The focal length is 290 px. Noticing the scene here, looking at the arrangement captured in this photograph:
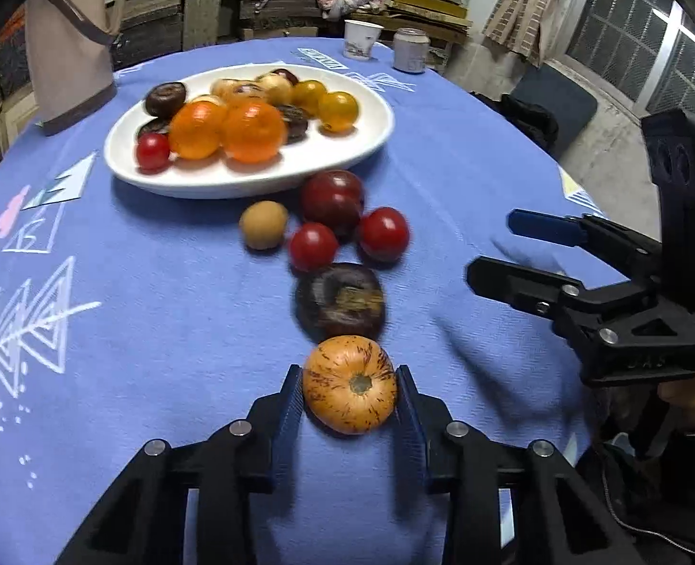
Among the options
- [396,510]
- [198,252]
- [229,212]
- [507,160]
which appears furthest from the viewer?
[507,160]

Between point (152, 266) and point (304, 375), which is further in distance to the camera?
point (152, 266)

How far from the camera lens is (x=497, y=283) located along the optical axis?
11.7 centimetres

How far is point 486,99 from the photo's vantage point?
3.553 ft

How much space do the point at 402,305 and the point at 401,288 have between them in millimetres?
12

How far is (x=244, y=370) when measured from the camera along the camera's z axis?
0.420 ft

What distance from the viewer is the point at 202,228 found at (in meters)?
0.171

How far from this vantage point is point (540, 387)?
142mm

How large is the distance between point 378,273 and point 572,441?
16.7cm

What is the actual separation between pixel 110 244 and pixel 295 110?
0.182 metres

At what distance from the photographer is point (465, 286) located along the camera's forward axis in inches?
7.01

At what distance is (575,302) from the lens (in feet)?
0.275

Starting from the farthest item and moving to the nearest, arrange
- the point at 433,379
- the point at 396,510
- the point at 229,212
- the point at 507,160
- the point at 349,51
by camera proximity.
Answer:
the point at 349,51 → the point at 507,160 → the point at 229,212 → the point at 433,379 → the point at 396,510

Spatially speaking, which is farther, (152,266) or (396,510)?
(152,266)

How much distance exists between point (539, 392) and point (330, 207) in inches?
6.49

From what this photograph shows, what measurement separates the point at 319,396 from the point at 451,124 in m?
0.363

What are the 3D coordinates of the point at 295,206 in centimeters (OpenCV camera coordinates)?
(-3.5, -5.1, 19.1)

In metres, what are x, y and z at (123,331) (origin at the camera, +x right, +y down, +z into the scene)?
(-0.123, 0.024, 0.125)

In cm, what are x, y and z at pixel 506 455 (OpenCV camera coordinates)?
(4.6, 4.9, 6.5)

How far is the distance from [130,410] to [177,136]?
0.180m

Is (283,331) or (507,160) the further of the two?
(507,160)

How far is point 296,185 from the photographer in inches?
6.87

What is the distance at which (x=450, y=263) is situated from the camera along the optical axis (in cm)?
18.7
